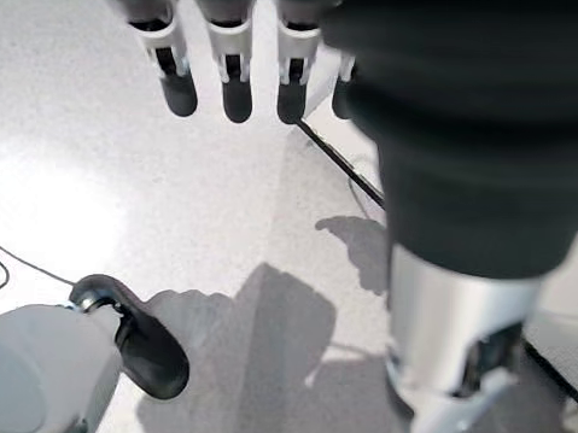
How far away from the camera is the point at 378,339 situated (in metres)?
0.535

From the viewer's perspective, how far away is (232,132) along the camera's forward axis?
55.7cm

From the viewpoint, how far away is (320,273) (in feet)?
1.768

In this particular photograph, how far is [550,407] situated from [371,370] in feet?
0.932

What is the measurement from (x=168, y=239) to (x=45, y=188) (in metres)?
0.170

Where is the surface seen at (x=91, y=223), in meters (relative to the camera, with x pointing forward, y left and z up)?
(0.475, 0.265, -0.009)

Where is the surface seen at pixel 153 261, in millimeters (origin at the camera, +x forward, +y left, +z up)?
(486, 185, -60)

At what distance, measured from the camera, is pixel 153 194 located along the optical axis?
507 millimetres

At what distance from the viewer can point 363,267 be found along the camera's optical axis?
555 millimetres

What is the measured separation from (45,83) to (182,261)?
30.8 cm

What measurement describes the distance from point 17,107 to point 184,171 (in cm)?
23.1

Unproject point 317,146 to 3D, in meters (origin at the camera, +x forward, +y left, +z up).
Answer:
(0.581, -0.043, 0.108)

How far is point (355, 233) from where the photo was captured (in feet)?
1.850

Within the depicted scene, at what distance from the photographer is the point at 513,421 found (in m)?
0.552

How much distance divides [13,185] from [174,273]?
233mm

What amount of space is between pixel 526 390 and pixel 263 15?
0.704 m

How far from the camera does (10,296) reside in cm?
42.9

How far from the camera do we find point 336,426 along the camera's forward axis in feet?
1.620
